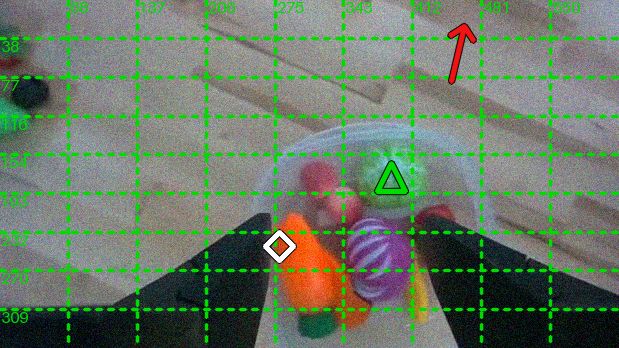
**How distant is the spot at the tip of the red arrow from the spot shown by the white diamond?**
24.2 centimeters

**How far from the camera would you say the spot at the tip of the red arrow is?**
30.2 centimeters

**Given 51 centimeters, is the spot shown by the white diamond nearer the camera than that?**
yes

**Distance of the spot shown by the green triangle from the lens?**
24.6 centimeters

